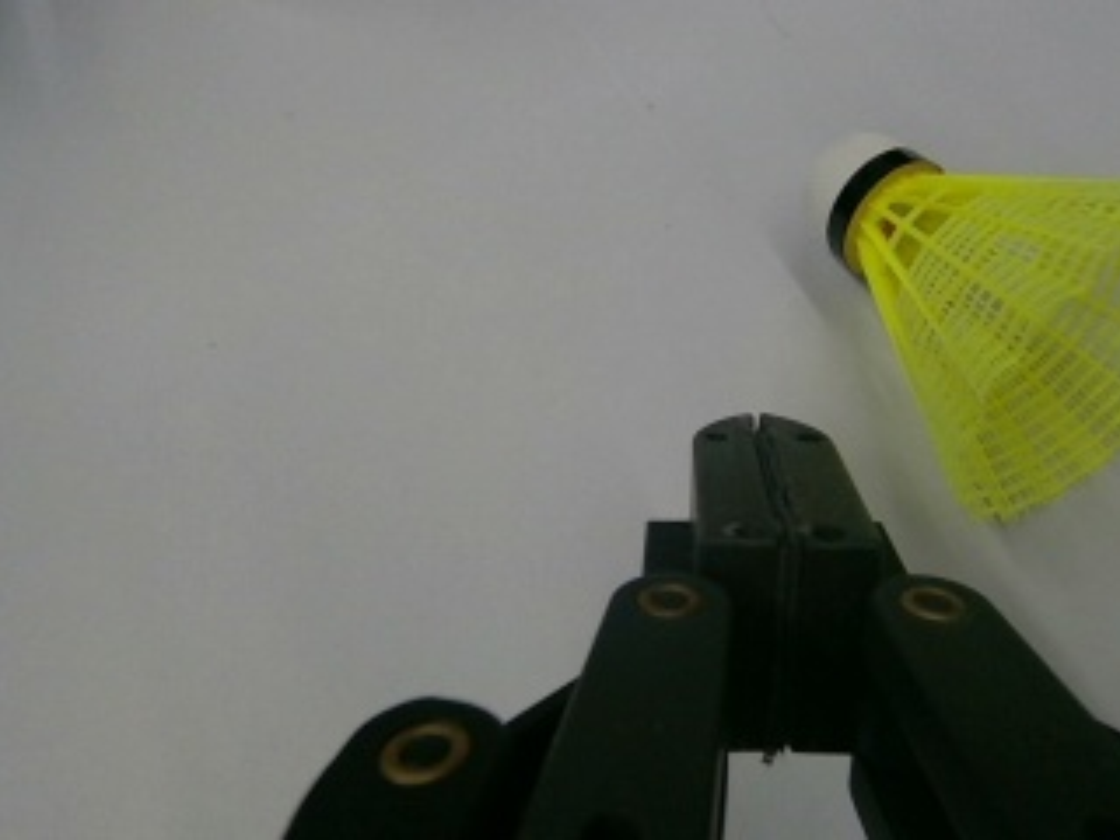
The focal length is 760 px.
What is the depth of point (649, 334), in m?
0.173
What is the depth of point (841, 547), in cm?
7.2
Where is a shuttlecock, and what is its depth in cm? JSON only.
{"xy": [1034, 316], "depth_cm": 10.9}
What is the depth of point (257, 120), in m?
0.220
